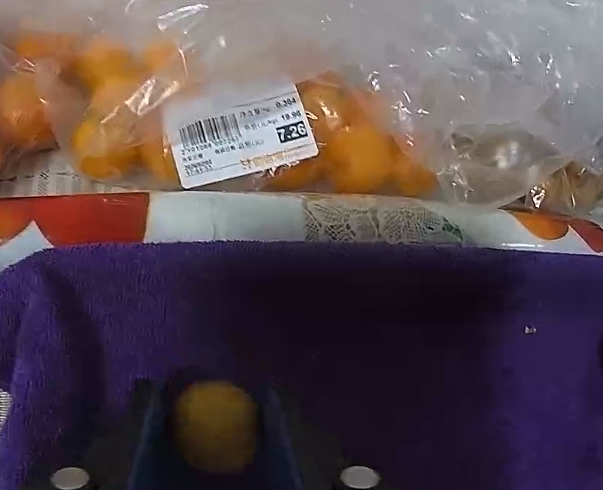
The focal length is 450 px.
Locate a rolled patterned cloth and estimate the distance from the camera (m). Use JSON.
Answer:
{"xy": [220, 216], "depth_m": 0.147}

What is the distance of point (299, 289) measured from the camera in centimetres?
14.3

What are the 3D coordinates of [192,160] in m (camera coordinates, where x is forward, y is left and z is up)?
(0.173, 0.042, 0.034)

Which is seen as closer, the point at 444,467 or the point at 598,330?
the point at 444,467

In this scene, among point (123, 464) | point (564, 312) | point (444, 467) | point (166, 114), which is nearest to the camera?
point (123, 464)

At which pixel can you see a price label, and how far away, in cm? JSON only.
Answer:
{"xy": [246, 134], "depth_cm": 17.8}

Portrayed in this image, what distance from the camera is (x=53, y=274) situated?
0.366 feet

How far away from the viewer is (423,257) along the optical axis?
0.516 feet

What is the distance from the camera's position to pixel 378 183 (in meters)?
0.192

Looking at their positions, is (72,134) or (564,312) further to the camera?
(564,312)

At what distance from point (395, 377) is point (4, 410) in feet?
0.450

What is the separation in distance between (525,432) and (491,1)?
205 mm

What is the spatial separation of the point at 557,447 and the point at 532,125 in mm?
159

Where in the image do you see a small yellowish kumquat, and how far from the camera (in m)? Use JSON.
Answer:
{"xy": [212, 425], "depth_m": 0.105}

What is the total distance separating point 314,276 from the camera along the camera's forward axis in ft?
0.471

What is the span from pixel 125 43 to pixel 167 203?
0.076 m

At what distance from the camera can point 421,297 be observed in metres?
0.162

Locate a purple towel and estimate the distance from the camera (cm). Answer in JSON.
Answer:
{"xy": [367, 341], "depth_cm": 15.6}

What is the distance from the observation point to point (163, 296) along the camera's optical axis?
127mm

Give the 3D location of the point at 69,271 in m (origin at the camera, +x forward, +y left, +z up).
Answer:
(0.115, 0.065, -0.007)

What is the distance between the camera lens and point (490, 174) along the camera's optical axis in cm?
20.9
